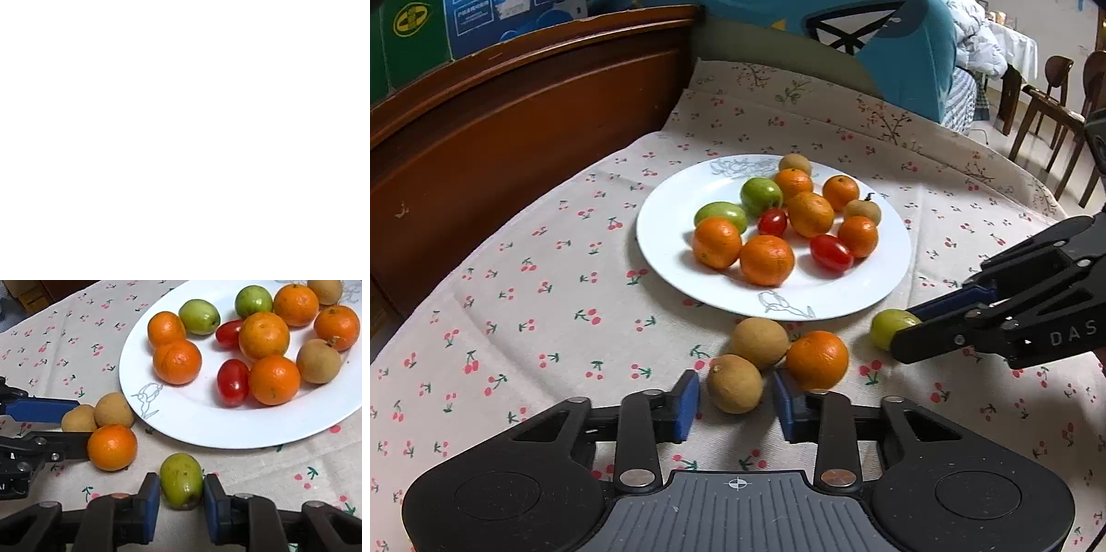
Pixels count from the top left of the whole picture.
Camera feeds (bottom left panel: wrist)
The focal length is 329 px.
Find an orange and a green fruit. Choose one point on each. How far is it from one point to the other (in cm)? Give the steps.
Orange: pixel (112, 447), depth ≈ 18.7 cm
Green fruit: pixel (181, 480), depth ≈ 14.5 cm
Difference in the image plane ≈ 4.1 cm
Depth difference = 18.7 - 14.5 = 4.2 cm
Distance = sqrt(difference in the image plane^2 + depth difference^2) = sqrt(4.1^2 + 4.2^2) = 5.9 cm
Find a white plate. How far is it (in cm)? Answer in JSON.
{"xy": [360, 389], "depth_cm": 16.5}
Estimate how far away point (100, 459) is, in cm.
18.8
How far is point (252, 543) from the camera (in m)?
0.07
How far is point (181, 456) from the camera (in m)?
0.15
